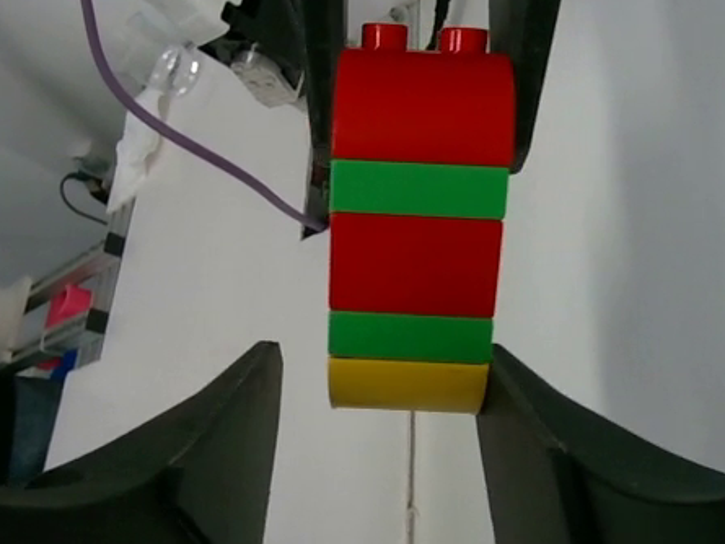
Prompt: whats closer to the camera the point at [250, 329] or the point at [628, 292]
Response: point at [628, 292]

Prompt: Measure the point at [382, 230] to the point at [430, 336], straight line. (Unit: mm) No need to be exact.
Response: 23

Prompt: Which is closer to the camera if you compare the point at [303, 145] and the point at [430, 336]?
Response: point at [430, 336]

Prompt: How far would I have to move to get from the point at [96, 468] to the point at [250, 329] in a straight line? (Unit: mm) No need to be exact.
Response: 508

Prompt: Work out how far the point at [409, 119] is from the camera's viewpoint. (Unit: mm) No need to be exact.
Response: 113

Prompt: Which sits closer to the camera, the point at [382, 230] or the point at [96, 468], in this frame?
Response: point at [96, 468]

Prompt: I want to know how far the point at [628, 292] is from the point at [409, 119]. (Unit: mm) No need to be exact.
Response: 264

